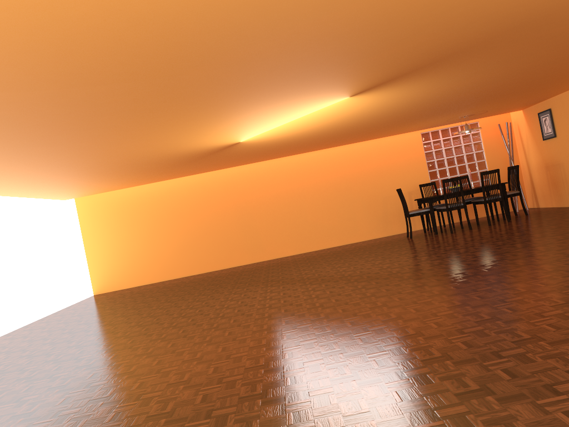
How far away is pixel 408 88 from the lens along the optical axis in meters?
4.70

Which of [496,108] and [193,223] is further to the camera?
[193,223]

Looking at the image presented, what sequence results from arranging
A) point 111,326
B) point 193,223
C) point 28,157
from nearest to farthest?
point 28,157
point 111,326
point 193,223

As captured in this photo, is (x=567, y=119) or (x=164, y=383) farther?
(x=567, y=119)

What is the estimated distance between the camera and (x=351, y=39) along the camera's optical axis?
294cm

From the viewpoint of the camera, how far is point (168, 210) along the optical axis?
8.82 metres

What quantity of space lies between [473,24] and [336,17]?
3.62 ft

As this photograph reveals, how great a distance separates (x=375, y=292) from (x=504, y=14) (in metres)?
2.20

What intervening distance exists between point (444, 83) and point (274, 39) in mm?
2686

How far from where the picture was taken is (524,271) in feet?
12.0

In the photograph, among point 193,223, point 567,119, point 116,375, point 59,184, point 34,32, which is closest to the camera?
point 34,32

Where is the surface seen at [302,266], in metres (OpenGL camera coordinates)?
(0.25, -0.74, -6.90)

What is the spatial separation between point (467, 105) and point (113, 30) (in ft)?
18.1

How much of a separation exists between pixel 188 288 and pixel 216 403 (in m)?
4.86

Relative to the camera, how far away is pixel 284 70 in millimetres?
3303

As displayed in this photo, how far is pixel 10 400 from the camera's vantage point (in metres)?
2.93

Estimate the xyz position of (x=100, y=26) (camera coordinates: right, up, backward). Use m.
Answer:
(-0.79, 0.80, -2.12)

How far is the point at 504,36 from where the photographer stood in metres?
3.55

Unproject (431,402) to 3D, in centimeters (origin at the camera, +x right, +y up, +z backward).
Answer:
(53, -68, -178)

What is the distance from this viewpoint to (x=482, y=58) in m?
4.07

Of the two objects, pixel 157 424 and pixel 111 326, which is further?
pixel 111 326

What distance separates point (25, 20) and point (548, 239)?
486 cm

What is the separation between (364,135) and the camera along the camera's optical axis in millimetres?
7649
